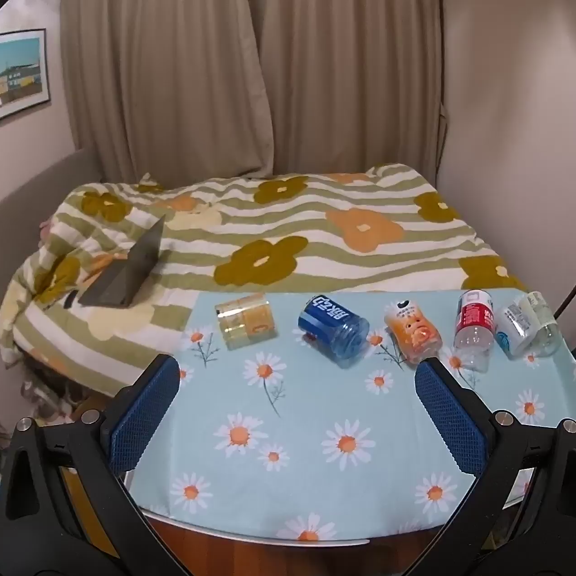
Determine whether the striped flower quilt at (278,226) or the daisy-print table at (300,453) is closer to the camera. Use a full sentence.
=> From the camera's viewpoint, the closer of the striped flower quilt at (278,226) and the daisy-print table at (300,453) is the daisy-print table.
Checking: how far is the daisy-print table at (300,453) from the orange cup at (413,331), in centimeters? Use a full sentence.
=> The estimated distance from the orange cup at (413,331) to the daisy-print table at (300,453) is 21.9 centimeters.
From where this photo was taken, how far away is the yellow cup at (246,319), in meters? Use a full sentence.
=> The range from the camera to the yellow cup at (246,319) is 0.398 meters.
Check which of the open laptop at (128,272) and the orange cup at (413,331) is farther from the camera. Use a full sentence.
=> Between the orange cup at (413,331) and the open laptop at (128,272), the one that lies farther from the camera is the open laptop.
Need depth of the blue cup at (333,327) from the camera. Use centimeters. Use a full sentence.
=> From where the picture was taken, the blue cup at (333,327) is about 36.9 centimeters away.
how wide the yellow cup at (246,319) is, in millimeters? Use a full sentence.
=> To grasp the yellow cup at (246,319), the gripper must open about 80 millimeters.
